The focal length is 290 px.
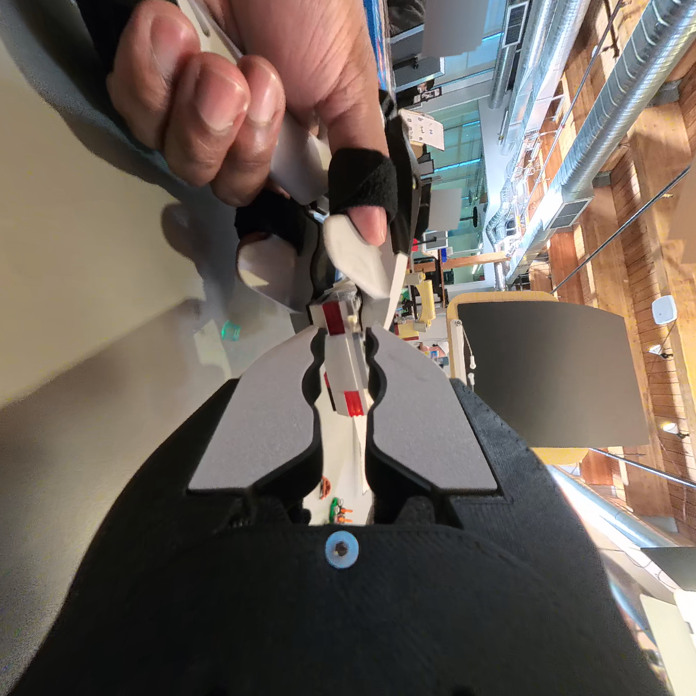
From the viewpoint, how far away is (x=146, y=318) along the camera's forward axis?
0.13m

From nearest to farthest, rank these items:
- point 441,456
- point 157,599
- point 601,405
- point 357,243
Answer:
point 157,599
point 441,456
point 357,243
point 601,405

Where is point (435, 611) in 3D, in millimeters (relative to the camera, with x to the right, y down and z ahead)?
(13, 39, 43)

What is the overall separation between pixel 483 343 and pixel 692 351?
3.36 metres

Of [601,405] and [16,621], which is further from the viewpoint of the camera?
[601,405]

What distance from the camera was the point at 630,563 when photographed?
2983 mm

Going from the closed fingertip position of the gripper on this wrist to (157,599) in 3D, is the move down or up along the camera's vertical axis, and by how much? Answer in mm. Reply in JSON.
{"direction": "down", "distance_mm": 47}

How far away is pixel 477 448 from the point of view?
7.2 cm

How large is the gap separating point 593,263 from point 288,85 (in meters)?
5.22

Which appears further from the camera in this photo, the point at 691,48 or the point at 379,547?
the point at 691,48

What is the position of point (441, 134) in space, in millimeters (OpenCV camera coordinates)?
(860, -1960, 2679)

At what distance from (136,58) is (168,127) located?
0.02 meters

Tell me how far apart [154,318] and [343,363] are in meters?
0.09

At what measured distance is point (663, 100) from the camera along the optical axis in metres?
2.92

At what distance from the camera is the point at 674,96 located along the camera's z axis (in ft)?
9.50

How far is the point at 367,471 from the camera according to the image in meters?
0.08

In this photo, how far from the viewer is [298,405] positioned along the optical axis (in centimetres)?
8.5

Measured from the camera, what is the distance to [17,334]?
87 mm

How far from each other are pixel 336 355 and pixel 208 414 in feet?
0.26

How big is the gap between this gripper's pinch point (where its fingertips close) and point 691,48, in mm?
4769

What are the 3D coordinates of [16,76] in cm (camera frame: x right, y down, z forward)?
(-10.3, -8.4, 9.1)

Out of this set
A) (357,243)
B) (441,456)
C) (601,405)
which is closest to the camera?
(441,456)

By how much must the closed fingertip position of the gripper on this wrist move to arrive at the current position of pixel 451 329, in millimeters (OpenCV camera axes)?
(210, -28, 444)

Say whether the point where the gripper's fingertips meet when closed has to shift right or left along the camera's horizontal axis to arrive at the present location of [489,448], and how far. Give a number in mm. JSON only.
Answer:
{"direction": "right", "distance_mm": 36}

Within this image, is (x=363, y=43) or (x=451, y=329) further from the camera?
(x=451, y=329)

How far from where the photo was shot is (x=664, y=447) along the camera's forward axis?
10.839ft

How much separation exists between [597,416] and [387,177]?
67.9cm
